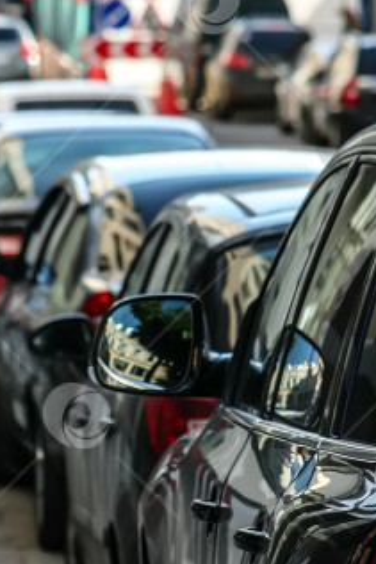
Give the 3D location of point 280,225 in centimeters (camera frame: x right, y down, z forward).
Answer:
(25, -15, 750)

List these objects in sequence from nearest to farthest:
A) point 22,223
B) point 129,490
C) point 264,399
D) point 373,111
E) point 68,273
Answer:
1. point 264,399
2. point 129,490
3. point 68,273
4. point 22,223
5. point 373,111

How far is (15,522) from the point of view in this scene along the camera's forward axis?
11.3 metres

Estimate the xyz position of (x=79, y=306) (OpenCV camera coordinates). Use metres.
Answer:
(-0.40, 0.09, 10.19)

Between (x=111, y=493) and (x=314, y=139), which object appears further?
(x=314, y=139)

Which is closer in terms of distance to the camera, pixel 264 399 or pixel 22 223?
pixel 264 399

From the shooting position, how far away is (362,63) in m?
38.7

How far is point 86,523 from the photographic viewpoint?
8423mm

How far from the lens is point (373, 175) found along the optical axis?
181 inches

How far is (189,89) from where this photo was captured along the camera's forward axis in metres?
50.0

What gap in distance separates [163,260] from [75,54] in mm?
39715

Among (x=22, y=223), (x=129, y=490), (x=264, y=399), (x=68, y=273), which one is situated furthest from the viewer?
(x=22, y=223)

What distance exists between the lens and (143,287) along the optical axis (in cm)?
832

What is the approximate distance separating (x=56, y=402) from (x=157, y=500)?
4203 millimetres

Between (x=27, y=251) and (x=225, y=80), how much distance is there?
34.7 m

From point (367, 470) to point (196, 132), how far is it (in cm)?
997

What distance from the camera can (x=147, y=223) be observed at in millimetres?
9885

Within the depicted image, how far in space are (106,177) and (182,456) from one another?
5.01 m

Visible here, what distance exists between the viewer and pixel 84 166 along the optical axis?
11183 mm

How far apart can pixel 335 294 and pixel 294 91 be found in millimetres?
38114

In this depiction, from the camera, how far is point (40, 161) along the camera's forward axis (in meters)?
14.3

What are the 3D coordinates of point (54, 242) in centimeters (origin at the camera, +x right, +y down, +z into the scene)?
(-55, -16, 1138)
